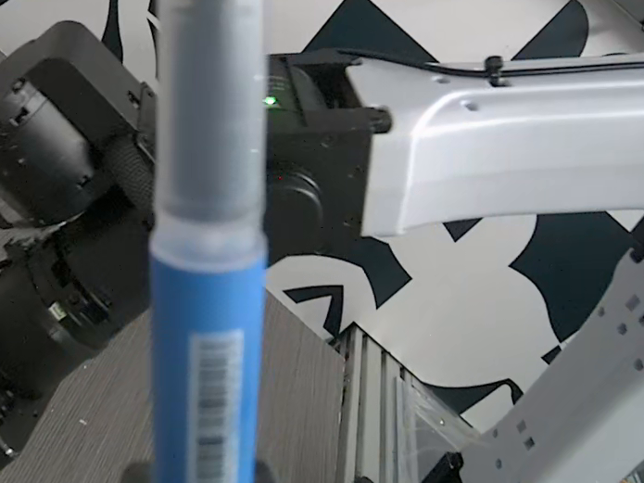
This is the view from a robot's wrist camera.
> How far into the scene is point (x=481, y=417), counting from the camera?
85.3 cm
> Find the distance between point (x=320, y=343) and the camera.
73.5 cm
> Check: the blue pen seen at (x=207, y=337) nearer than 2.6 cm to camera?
no
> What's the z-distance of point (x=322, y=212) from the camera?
25.0 cm
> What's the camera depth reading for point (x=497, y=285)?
77.3 cm
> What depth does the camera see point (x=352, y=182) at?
25.0 cm
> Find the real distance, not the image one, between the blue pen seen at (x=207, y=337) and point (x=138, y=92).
20.9 cm
